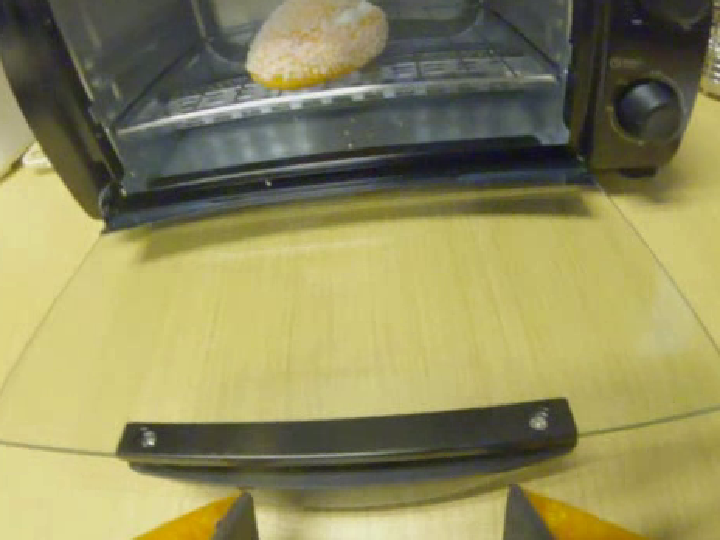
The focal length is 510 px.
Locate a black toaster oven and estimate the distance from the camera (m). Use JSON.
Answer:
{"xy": [647, 22], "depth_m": 0.181}

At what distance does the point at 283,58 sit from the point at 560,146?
0.150 meters

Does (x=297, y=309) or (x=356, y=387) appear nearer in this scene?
(x=356, y=387)

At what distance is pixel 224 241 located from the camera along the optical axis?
0.283 meters

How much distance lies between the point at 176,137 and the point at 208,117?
44 millimetres

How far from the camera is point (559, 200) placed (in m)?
0.272

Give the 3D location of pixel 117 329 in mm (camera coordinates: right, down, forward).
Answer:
(-127, 34, 243)

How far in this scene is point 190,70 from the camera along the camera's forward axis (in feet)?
1.108

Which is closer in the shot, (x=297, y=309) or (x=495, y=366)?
(x=495, y=366)

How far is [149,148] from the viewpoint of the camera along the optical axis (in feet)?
0.883

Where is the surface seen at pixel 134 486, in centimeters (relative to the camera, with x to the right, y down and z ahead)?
(-9.4, 9.9, 17.5)

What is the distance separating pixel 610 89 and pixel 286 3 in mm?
171

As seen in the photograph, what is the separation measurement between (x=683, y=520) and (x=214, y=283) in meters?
0.248

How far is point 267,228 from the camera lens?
284mm

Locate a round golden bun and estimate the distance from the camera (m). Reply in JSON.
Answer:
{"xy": [317, 39], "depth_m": 0.223}

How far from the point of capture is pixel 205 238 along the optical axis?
0.943 ft

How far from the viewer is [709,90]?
1.171 ft

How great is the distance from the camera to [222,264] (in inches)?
10.56
